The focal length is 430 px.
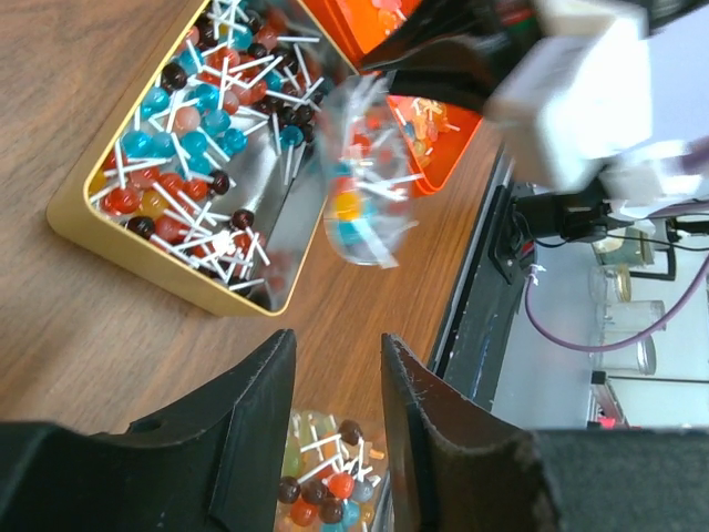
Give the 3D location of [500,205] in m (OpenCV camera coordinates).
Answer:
(0.192, -0.088, 0.598)

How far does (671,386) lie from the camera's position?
2.218 metres

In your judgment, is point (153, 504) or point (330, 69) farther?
point (330, 69)

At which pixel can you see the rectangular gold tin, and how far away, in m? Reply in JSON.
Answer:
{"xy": [79, 211], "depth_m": 0.176}

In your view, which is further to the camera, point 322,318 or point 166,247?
point 322,318

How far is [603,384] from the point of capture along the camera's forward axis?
0.893m

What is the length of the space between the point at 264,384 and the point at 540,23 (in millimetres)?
161

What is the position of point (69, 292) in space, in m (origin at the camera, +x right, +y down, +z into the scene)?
(-0.140, 0.011, 0.205)

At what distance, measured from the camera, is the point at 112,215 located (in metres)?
0.214

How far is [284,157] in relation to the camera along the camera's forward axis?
0.309m

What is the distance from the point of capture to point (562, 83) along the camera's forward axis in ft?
0.449

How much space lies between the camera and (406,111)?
0.432m

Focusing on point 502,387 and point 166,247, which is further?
point 502,387

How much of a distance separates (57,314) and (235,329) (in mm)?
98

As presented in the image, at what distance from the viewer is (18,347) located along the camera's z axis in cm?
18.8

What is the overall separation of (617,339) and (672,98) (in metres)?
0.538

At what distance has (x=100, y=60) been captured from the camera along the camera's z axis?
22.4cm

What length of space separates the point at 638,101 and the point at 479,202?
0.418m
